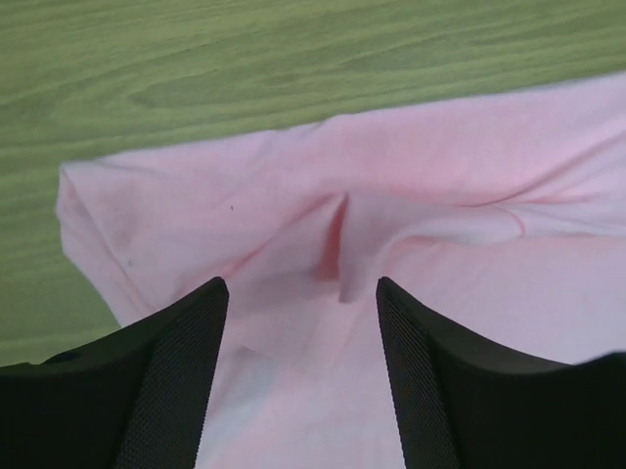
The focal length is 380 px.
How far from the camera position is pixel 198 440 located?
0.116m

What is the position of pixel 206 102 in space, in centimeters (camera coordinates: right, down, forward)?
(-5.9, -7.5, 20.7)

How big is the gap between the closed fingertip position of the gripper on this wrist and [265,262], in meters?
0.075

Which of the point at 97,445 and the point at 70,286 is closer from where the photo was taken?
the point at 97,445

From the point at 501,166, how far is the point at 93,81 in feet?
0.764

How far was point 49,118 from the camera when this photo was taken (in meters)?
0.201

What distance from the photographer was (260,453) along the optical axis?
230mm

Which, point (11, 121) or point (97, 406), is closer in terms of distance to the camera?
point (97, 406)

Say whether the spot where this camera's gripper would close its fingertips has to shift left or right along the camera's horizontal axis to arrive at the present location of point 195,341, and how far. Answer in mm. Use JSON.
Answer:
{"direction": "left", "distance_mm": 30}

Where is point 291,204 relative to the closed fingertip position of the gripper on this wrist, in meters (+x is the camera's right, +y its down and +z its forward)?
(-0.008, -0.036, 0.068)

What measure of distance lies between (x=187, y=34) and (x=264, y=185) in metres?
0.089

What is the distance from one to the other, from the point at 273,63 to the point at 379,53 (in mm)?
59

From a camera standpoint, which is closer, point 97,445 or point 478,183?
point 97,445

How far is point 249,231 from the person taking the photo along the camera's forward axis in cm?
21.7

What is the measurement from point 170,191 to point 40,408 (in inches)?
6.79

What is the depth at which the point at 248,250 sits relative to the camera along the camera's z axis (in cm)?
21.9

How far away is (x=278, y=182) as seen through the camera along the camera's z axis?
0.216 meters

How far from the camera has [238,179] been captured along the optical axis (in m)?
0.214

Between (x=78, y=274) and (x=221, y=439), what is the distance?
0.126 m

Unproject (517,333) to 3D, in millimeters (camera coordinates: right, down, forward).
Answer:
(127, 59, 238)

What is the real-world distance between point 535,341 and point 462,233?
0.282ft

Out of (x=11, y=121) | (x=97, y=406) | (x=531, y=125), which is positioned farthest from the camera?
(x=531, y=125)

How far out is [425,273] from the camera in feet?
0.754

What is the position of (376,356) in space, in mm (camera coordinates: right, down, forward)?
(36, 70, 231)

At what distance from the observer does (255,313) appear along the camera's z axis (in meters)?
0.222

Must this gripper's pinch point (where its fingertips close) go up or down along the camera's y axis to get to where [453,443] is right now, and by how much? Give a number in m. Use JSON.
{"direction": "down", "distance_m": 0.021}

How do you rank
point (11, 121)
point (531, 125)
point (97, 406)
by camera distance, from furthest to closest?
point (531, 125) > point (11, 121) > point (97, 406)
